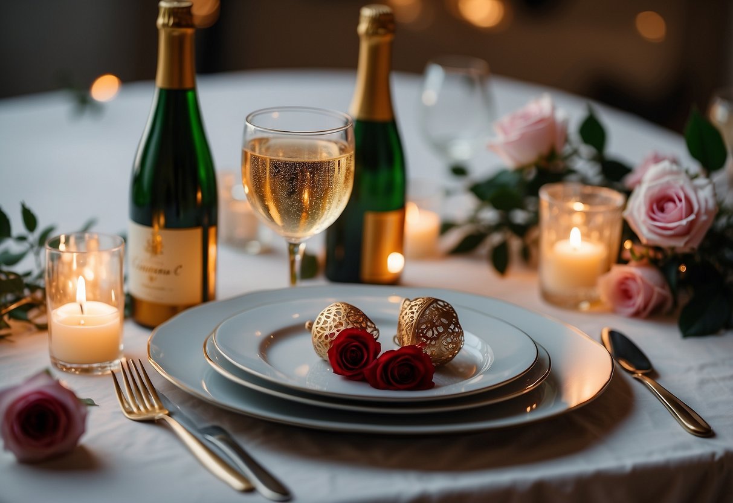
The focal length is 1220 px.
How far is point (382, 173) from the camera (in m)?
1.213
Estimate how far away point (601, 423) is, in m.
0.902
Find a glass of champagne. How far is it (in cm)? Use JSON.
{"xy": [298, 171], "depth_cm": 99.0}
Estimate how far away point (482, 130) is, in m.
1.472
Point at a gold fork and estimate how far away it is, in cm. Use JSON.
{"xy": [155, 410], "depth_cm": 87.9}
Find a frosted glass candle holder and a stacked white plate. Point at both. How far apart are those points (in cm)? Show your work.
Frosted glass candle holder: at (85, 301), depth ≈ 99.1 cm
Stacked white plate: at (309, 391), depth ≈ 84.7 cm
Gap in the image plane ≈ 19.8 cm
Depth gap = 99.1 − 84.7 = 14.4 cm
Straight-line distance = √(gap in the image plane² + depth gap²) = √(19.8² + 14.4²) = 24.5 cm
